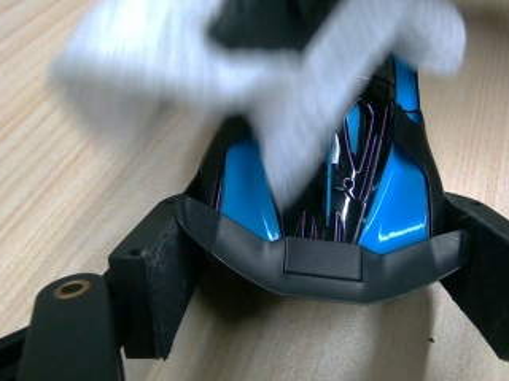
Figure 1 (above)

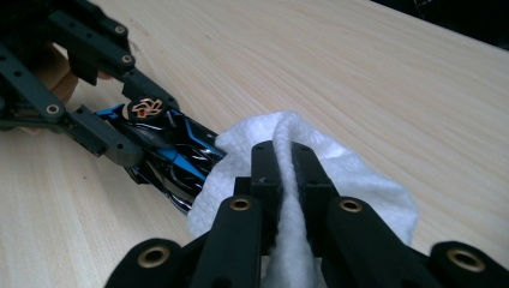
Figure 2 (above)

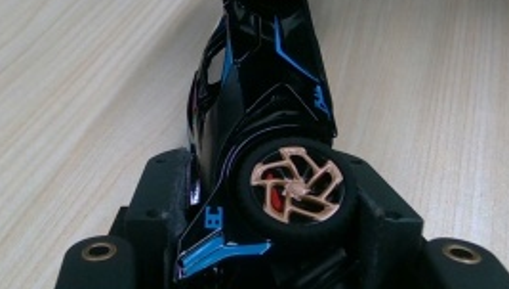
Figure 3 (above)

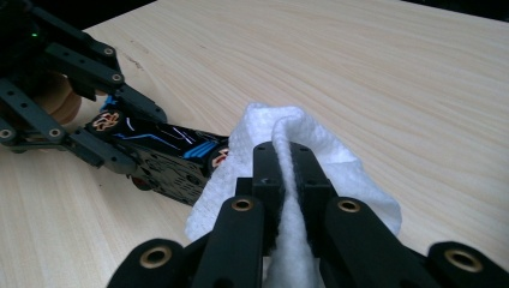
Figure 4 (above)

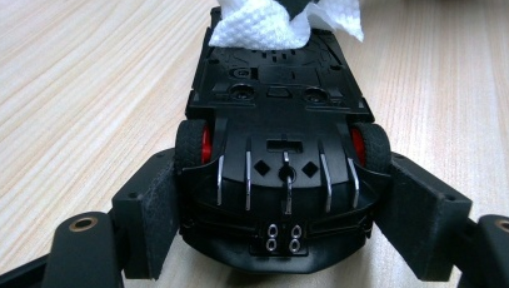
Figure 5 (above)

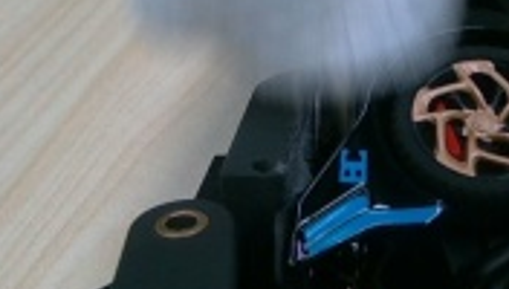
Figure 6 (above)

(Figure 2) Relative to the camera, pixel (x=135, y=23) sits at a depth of 352 mm.
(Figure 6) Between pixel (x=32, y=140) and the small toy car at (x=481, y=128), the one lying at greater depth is pixel (x=32, y=140).
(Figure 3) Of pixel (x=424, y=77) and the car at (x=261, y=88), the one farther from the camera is pixel (x=424, y=77).
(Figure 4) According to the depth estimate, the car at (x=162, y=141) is 155 mm from the camera.
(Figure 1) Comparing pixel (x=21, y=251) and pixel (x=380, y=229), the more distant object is pixel (x=21, y=251).
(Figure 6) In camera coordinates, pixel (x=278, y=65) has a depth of 72 mm.
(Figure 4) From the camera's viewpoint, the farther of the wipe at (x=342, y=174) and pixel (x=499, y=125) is pixel (x=499, y=125).
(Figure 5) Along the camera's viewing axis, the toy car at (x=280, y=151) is 76 mm out.
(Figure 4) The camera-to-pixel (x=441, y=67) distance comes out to 257 mm.
